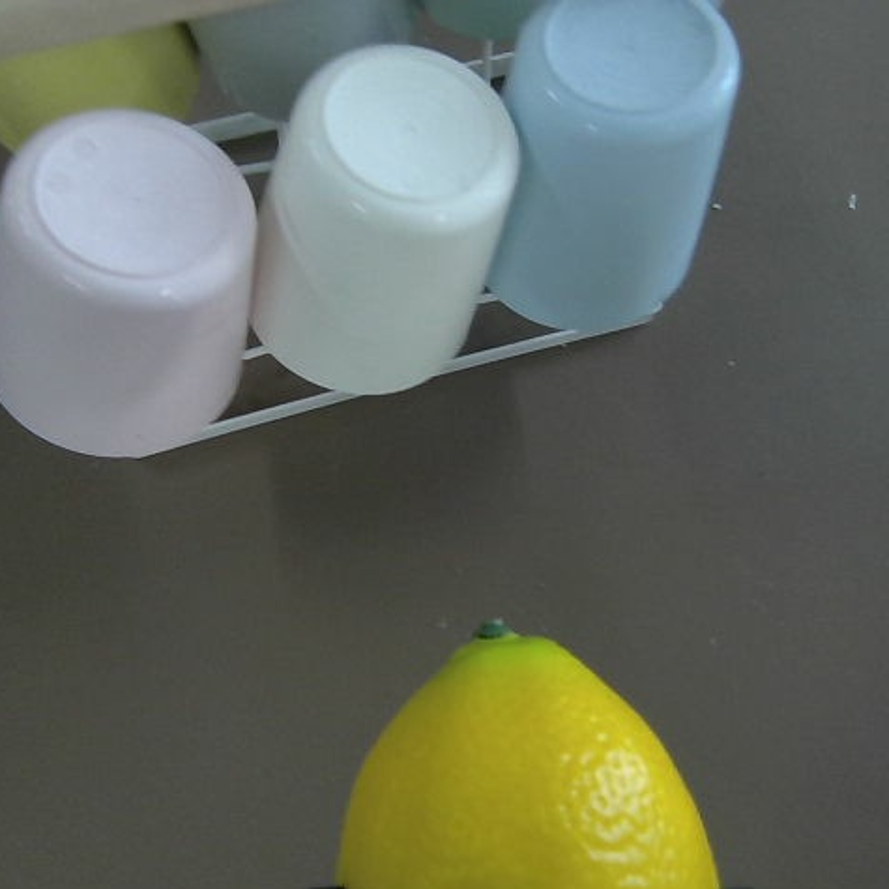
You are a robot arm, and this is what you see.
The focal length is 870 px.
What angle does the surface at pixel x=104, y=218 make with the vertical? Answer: About 69°
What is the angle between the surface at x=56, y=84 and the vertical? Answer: About 9°
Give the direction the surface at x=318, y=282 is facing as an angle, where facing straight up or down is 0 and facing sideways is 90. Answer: About 66°
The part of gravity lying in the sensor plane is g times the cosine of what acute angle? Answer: About 79°
